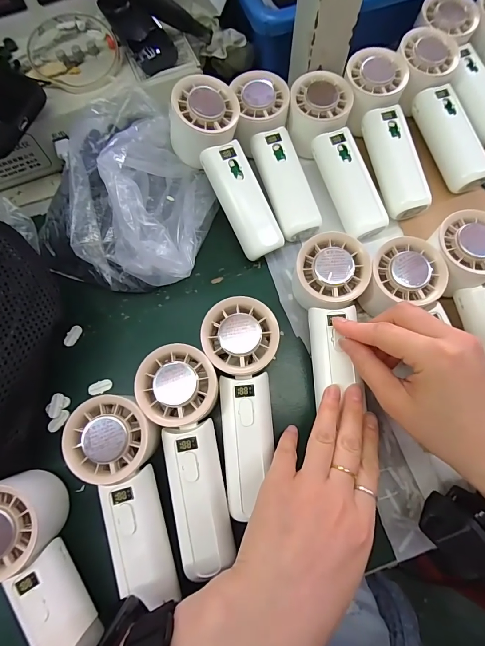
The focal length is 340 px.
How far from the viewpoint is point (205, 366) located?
9.79 inches

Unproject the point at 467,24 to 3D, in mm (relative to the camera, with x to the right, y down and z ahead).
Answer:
(224, -297, 340)

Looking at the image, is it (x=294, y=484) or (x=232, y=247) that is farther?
(x=232, y=247)

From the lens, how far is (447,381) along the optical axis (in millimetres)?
197

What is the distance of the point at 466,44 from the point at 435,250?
9.77 inches

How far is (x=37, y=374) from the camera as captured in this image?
256 millimetres

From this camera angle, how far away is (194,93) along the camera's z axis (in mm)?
287

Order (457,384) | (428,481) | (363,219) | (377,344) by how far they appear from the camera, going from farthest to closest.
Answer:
(363,219), (428,481), (377,344), (457,384)

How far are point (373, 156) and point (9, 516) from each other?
1.342 ft

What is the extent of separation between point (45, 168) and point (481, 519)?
474 mm

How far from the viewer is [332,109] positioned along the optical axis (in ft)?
1.038

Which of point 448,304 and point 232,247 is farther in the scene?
point 232,247

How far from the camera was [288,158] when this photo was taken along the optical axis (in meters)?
0.314

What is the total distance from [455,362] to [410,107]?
0.282 meters

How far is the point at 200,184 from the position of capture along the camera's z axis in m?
0.312

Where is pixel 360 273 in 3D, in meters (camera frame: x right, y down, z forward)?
(0.094, -0.039, 0.271)

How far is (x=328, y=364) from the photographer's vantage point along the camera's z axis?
0.867 feet

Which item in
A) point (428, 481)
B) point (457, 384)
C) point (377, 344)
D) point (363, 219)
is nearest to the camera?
point (457, 384)

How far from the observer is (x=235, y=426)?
249 millimetres

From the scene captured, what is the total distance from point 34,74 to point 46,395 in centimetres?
28.9

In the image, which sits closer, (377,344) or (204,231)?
(377,344)

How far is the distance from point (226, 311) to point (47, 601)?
0.223 m

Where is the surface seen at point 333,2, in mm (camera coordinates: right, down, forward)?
(72, -256, 272)
